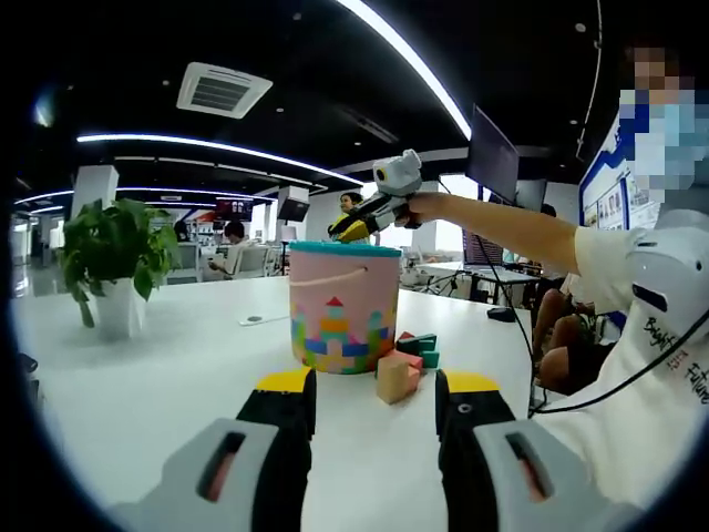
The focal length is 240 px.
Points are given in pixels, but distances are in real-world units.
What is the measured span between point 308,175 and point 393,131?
2.953 m

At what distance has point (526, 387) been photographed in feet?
0.930

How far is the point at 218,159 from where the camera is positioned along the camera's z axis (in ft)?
13.258

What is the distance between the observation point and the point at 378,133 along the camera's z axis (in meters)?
3.562

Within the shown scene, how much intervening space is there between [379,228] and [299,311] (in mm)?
192

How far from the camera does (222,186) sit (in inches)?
217.76

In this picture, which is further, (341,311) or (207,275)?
(207,275)

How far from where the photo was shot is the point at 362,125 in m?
3.277

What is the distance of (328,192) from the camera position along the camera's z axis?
20.085 ft

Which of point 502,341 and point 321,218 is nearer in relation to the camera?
point 502,341

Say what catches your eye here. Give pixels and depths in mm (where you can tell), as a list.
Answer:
- potted plant [111, 261]
- pink toy bucket [342, 307]: 331 mm
- white table [166, 366]

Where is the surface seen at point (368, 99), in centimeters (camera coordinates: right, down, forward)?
(-2.4, -231.3, 254.9)

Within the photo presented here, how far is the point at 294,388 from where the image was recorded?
82 mm

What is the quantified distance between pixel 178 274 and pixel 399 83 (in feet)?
11.259

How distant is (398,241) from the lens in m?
5.303

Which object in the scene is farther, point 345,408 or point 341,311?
point 341,311

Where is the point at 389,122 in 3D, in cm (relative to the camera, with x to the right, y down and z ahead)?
(30.8, -234.9, 318.3)

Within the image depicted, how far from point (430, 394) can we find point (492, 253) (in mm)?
1021
